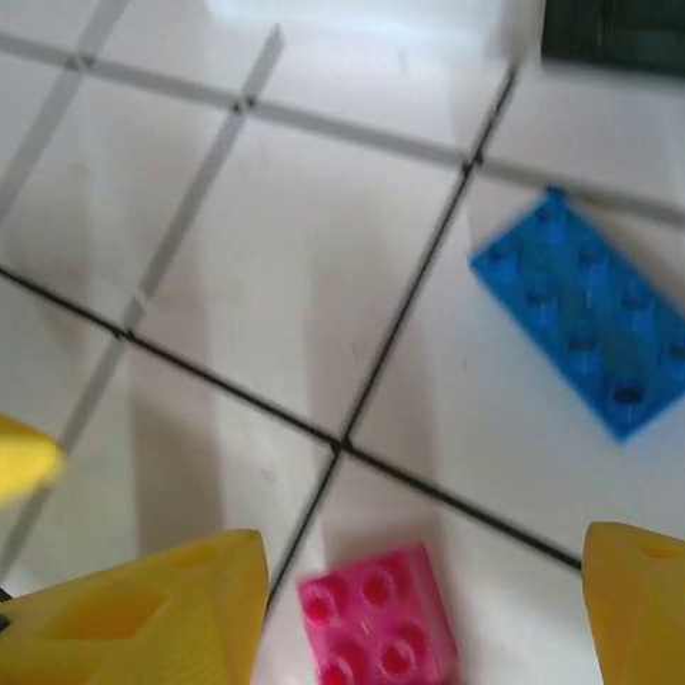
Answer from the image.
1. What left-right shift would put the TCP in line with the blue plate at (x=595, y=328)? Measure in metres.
Right: 0.044 metres.
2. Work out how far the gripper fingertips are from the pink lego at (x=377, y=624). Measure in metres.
0.059 metres.
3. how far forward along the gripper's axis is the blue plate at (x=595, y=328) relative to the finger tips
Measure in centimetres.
6.0 centimetres.
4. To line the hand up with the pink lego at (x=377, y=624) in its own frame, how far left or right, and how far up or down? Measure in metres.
Left: 0.010 metres / down: 0.051 metres.
